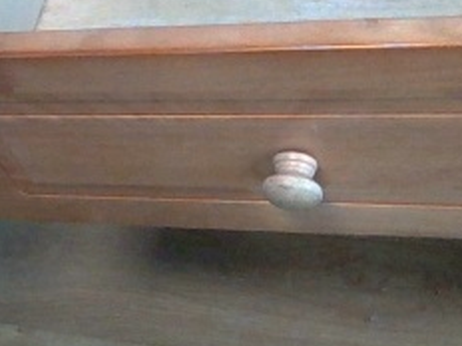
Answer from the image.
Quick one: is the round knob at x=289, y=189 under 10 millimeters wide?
No
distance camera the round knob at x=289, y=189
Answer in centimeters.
31.4 centimeters
